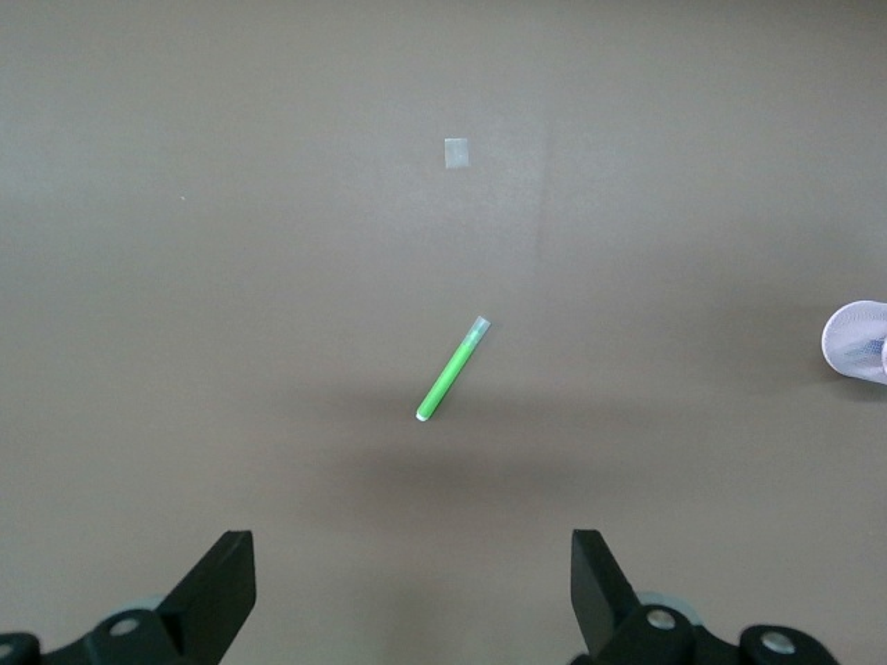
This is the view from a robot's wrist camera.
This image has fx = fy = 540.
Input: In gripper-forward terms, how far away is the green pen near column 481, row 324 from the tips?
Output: 42 cm
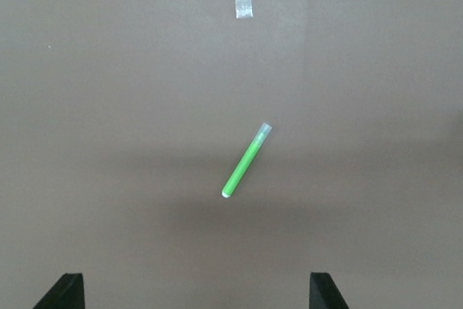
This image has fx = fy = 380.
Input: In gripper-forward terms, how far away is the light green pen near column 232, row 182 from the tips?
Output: 43 cm
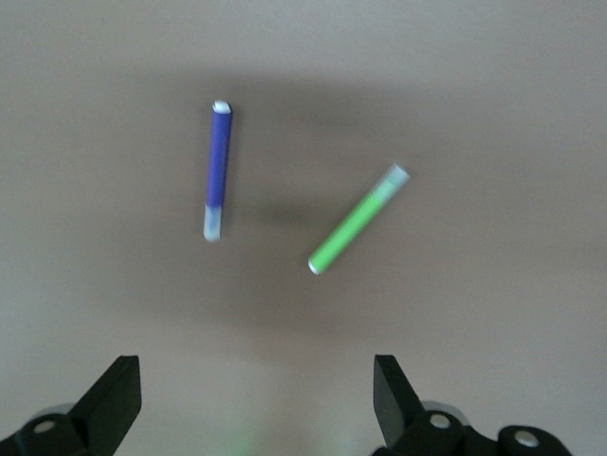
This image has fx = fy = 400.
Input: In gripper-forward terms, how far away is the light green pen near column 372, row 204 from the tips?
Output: 20 cm
